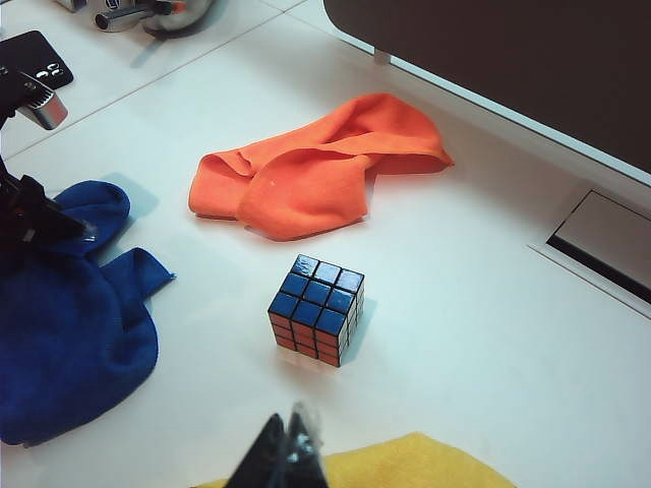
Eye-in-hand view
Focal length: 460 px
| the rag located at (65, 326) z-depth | 385 millimetres |
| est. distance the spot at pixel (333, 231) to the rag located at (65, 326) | 249 millimetres |
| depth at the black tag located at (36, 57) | 653 millimetres |
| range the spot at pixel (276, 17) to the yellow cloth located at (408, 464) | 664 millimetres |
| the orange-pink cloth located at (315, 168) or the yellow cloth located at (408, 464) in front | the yellow cloth |
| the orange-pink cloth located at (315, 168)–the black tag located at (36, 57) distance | 475 millimetres |
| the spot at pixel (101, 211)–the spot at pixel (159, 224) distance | 54 millimetres |
